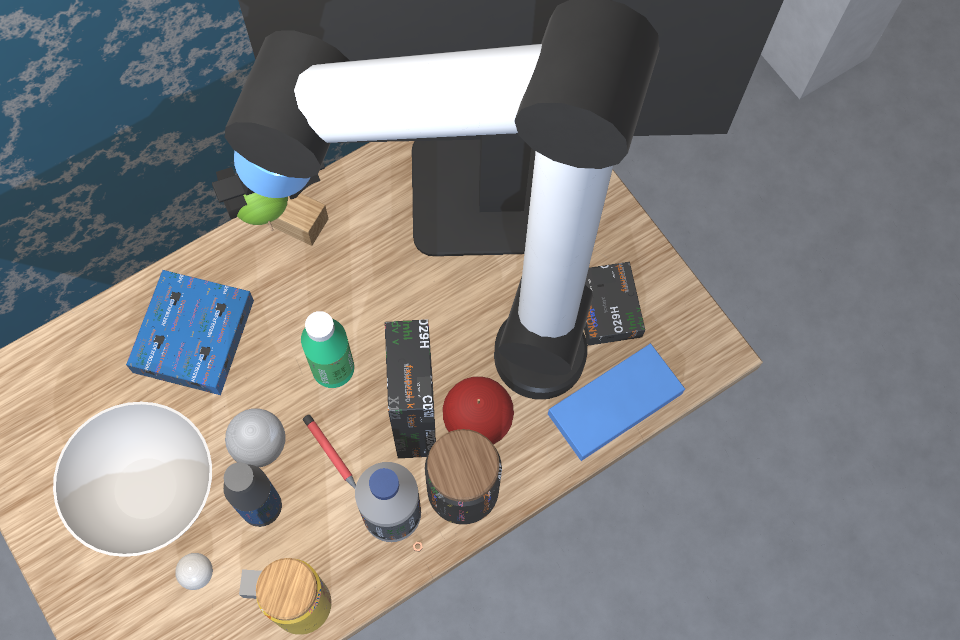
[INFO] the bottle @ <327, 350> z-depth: 1.3 m.
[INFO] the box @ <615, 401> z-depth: 1.4 m.
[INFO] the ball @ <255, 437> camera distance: 1.3 m.
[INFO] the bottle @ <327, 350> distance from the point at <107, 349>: 0.3 m.
